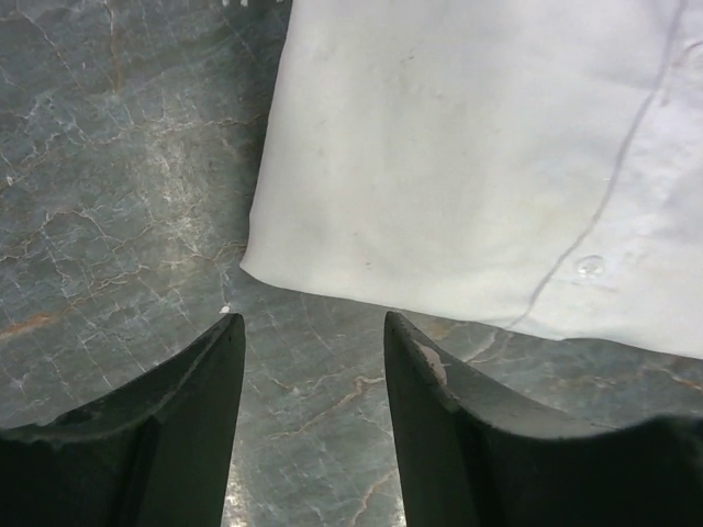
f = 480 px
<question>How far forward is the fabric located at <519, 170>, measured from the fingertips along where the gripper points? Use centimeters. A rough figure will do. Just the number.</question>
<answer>6</answer>
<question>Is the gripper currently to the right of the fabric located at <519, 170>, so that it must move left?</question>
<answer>No.</answer>
